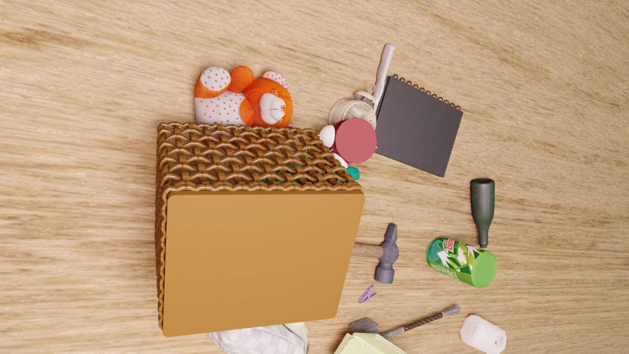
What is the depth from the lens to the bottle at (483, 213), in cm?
111.4
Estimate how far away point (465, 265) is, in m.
0.985
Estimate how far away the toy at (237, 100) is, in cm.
75.8
